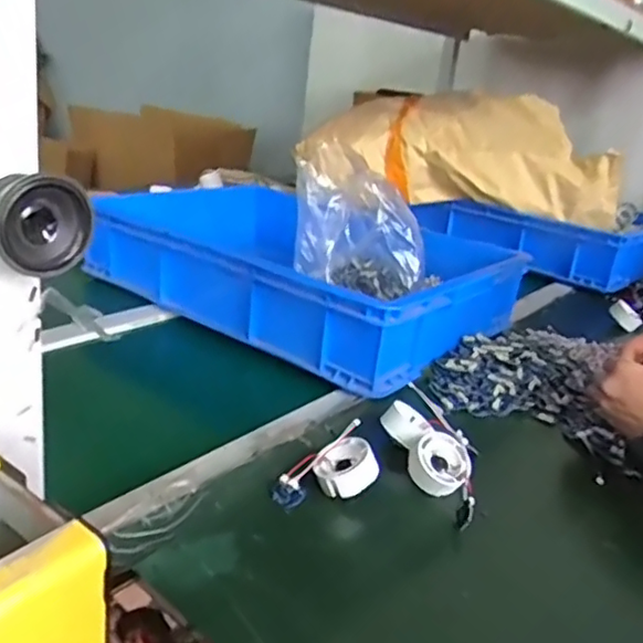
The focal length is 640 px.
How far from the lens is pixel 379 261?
3.054 ft

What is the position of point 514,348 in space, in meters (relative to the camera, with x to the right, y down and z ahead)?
(0.264, 0.037, 0.882)

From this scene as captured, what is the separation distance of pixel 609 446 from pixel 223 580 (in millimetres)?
457

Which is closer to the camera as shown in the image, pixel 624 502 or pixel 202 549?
pixel 202 549

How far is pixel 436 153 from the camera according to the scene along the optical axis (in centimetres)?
135.1

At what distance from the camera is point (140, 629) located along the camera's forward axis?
0.407m

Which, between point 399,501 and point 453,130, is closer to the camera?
point 399,501

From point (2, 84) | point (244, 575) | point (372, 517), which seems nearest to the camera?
point (2, 84)

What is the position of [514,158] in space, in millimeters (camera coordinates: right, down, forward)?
(404, -341, 1348)

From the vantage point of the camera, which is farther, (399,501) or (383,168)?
(383,168)

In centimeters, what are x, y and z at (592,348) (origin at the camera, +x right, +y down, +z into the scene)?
(41.2, 4.1, 97.8)

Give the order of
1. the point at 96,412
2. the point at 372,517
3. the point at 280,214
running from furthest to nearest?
the point at 280,214 → the point at 96,412 → the point at 372,517

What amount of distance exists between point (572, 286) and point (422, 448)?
0.817 meters

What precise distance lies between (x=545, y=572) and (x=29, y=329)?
435mm

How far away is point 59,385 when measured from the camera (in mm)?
1093

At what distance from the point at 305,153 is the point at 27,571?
3.880ft

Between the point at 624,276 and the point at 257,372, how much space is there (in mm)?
815

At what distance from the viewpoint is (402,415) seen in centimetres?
65.2

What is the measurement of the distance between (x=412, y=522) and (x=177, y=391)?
53.3cm

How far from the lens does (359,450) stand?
1.915 ft

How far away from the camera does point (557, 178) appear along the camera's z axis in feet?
4.393

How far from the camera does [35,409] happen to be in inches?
15.73

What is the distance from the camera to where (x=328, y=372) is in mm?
762
